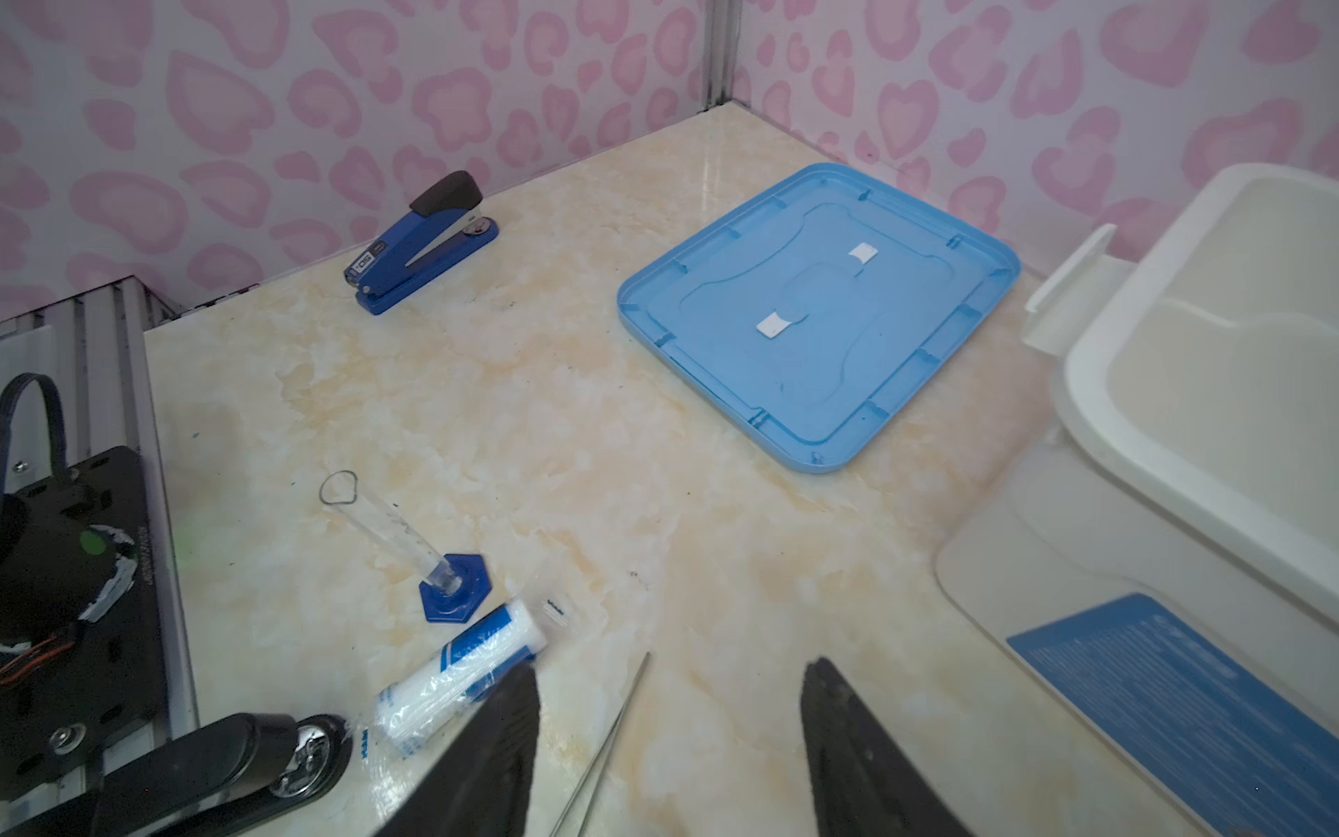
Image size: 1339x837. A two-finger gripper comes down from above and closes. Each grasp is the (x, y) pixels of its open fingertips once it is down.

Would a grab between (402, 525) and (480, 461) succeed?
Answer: No

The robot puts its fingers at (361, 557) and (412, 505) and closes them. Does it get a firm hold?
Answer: Yes

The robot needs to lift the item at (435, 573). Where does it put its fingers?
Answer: [[363, 568], [422, 506]]

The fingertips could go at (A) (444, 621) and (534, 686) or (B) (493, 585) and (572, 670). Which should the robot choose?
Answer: B

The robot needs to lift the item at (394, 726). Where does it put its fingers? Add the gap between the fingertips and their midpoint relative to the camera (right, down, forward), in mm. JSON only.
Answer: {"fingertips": [[454, 632], [494, 718]], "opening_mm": 52, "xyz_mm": [-108, 134, 263]}

